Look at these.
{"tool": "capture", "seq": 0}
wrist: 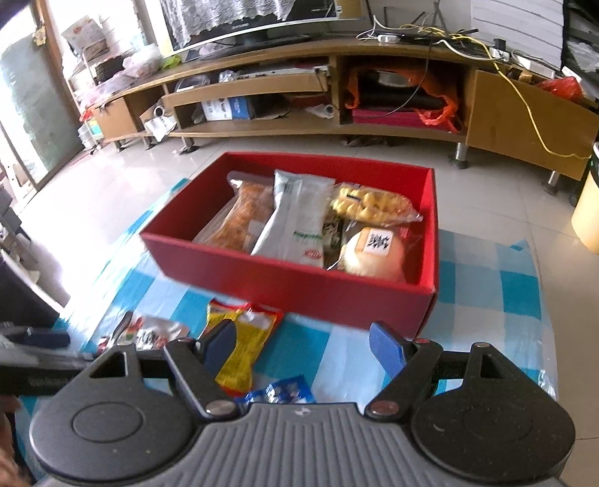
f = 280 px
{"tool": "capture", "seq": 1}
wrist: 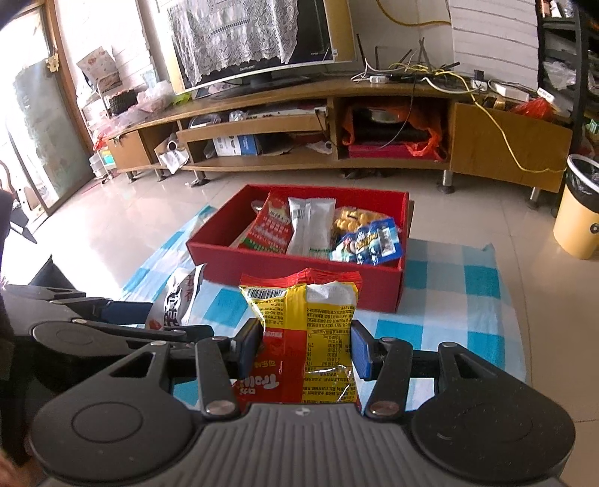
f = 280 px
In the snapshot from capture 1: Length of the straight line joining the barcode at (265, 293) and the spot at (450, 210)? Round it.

0.90 meters

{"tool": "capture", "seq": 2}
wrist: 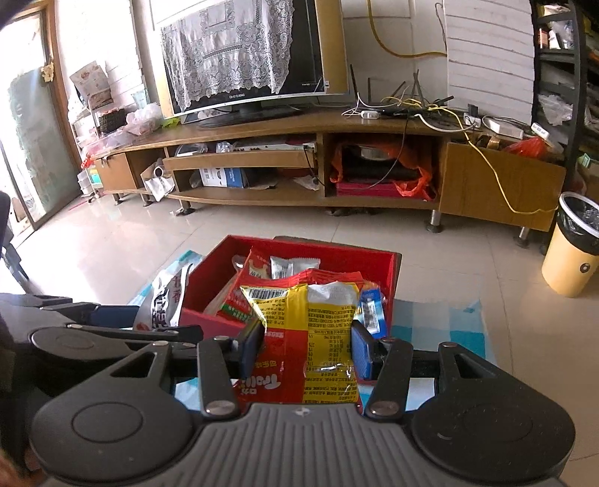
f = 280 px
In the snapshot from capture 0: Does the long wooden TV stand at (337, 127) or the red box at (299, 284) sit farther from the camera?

the long wooden TV stand

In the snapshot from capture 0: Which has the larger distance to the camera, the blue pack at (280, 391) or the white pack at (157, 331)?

the white pack

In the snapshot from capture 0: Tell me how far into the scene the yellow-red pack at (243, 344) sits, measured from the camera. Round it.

0.22 meters

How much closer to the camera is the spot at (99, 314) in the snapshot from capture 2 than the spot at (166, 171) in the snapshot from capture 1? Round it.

1.33 meters

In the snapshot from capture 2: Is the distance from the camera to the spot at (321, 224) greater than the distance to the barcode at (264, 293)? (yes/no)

yes

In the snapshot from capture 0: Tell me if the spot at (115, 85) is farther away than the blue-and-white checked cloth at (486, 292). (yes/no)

yes

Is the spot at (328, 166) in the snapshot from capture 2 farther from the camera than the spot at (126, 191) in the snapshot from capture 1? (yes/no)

no

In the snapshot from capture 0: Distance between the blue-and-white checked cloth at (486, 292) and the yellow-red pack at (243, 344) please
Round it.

0.24 meters

